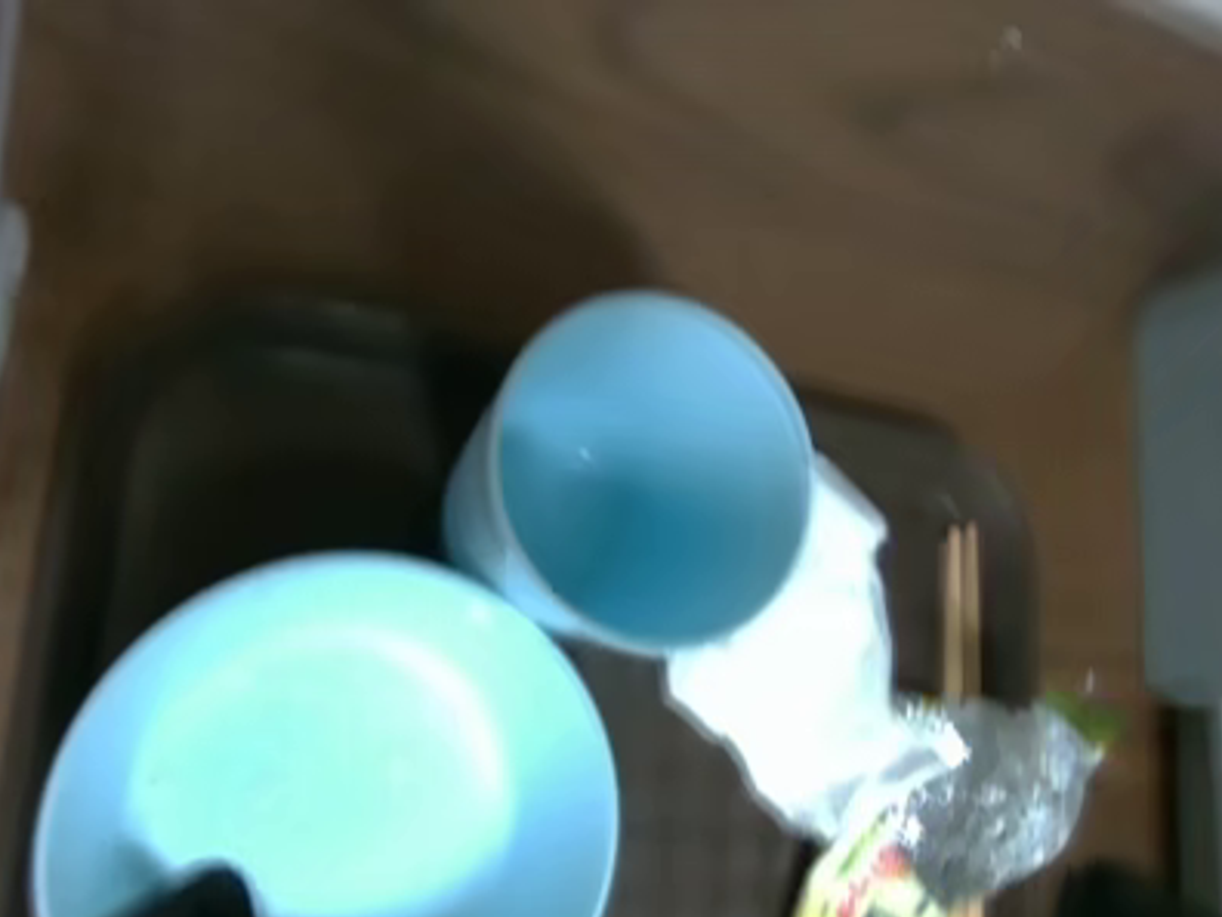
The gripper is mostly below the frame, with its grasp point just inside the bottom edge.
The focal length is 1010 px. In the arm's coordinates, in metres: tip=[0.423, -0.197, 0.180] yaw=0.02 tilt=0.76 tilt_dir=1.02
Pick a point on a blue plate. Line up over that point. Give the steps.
Blue plate: pixel (337, 739)
Where the gripper would land: (325, 789)
Gap right in the image ~ 0.002 m
Gap up in the image ~ 0.013 m
Image right, in the arm's axes = (cos(yaw), sin(yaw)) = (cos(0.02), sin(0.02)) = (1.000, 0.020)
Image up, in the arm's axes = (-sin(yaw), cos(yaw)) = (-0.020, 1.000)
Move = gap right * image right + gap up * image up = 0.002 * (1.000, 0.020) + 0.013 * (-0.020, 1.000) = (0.002, 0.013) m
Target = tip + move = (0.423, -0.197) + (0.002, 0.013) = (0.425, -0.184) m
Distance to move = sqrt(0.002**2 + 0.013**2) = 0.013 m
Lined up before moving (within 0.02 m)? 0.013 < 0.02, so yes
